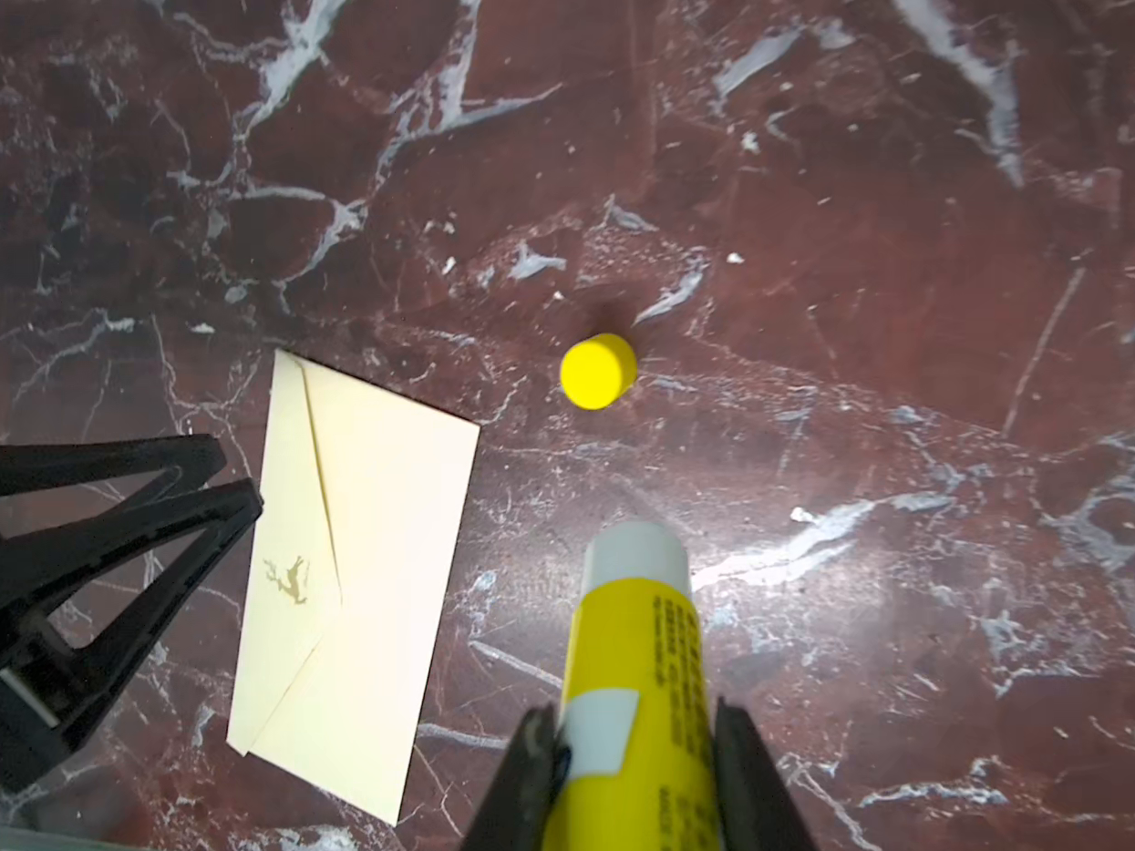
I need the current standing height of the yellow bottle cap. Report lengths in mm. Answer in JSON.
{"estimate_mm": 23}
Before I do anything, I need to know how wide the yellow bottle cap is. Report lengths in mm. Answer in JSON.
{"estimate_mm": 31}
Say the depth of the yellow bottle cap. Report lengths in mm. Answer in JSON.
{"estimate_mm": 233}
